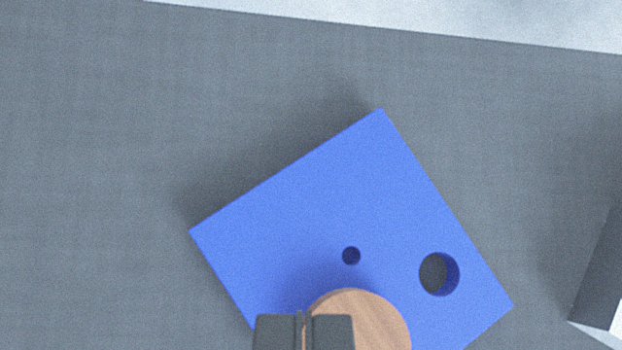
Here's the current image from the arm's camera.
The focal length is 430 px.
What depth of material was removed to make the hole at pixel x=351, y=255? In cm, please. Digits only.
1.2
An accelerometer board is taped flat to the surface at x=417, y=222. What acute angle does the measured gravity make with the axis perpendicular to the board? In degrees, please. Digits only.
0
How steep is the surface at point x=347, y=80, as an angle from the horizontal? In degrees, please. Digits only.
0
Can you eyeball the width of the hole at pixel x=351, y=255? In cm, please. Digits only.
0.9
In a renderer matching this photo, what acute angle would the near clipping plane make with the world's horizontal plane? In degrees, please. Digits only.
12
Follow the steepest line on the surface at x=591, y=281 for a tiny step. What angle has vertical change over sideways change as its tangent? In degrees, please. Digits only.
90
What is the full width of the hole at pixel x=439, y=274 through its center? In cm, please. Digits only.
2.2
